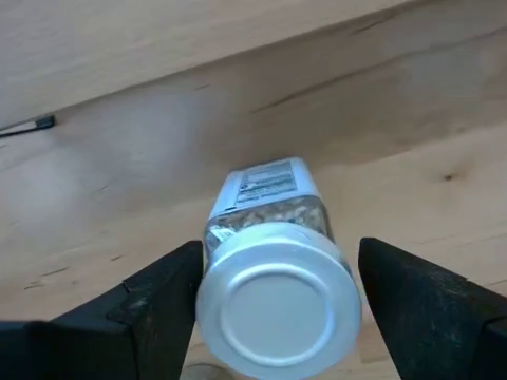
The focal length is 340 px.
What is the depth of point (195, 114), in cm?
18.1
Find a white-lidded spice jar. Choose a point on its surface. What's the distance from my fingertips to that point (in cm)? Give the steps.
Where the fingertips would meet: pixel (278, 252), depth ≈ 11.0 cm
White-lidded spice jar: pixel (280, 304), depth ≈ 9.0 cm
Forward = object depth − fingertip depth = 9.0 − 11.0 = -2.0 cm
Right of the fingertips ≈ -0.1 cm
Down from the fingertips ≈ 1.1 cm
Distance = √(forward² + right² + down²) = √((-2.0)² + (-0.1)² + 1.1²) = 2.3 cm
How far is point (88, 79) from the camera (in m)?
0.136
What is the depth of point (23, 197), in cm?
20.4
